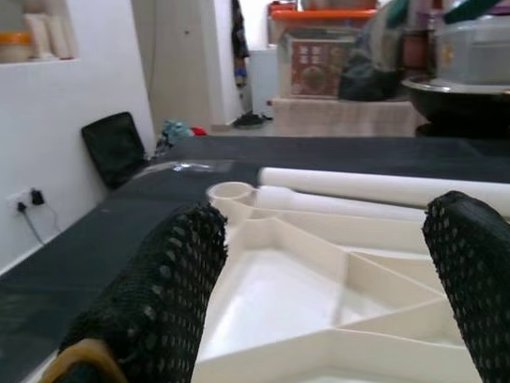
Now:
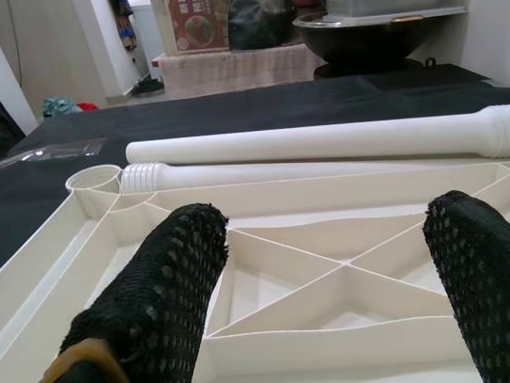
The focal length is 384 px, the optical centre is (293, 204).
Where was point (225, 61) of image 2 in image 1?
[332, 108]
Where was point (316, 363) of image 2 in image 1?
[417, 369]
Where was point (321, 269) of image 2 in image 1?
[422, 298]
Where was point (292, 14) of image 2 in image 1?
[401, 74]
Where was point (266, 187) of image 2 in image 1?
[376, 223]
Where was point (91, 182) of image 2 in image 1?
[228, 194]
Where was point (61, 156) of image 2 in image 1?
[198, 170]
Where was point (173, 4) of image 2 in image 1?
[295, 55]
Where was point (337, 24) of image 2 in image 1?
[446, 89]
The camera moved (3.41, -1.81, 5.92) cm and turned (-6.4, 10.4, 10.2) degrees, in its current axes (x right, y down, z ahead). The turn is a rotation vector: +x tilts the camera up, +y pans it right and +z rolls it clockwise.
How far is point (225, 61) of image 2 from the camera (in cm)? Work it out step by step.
Same point in image 1: (332, 108)
Lens distortion: small
Without the rotation = (332, 108) rotated by (6.4, -10.4, -10.2) degrees = (240, 61)
Parallax in x = 240 - 225 = 15 px
Pixels from centre = 240 - 293 = -53 px
Depth = (focal length · move right - pixels from centre · move ahead) / parallax = (384 · 3.41 - (-53) · 5.92) / 15 = (1309.44 - (-313.76)) / 15 = 1623.2 / 15 = 108.2 cm
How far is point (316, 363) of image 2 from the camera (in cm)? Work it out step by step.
Same point in image 1: (417, 369)
Lens distortion: small
Without the rotation = (417, 369) rotated by (6.4, -10.4, -10.2) degrees = (362, 298)
Parallax in y = 298 - 363 = -65 px
Pixels from centre = 298 - 204 = 94 px
Depth = (focal length · move down - pixels from centre · move ahead) / parallax = (384 · (-1.81) - 94 · 5.92) / (-65) = (-695.04 - 556.48) / (-65) = -1251.52 / (-65) = 19.3 cm
